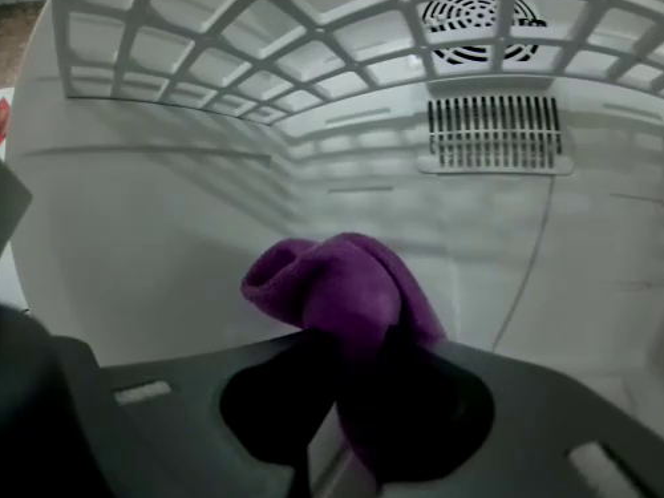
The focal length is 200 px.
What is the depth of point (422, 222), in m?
0.14
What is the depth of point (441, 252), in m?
0.14
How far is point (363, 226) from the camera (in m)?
0.16
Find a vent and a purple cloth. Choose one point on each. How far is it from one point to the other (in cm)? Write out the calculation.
Vent: pixel (506, 133), depth ≈ 10.3 cm
Purple cloth: pixel (347, 287), depth ≈ 8.5 cm
Gap in the image plane ≈ 13.0 cm
Depth gap = 10.3 - 8.5 = 1.8 cm
Total distance = sqrt(gap in the image plane^2 + depth gap^2) = sqrt(13.0^2 + 1.8^2) = 13.1 cm
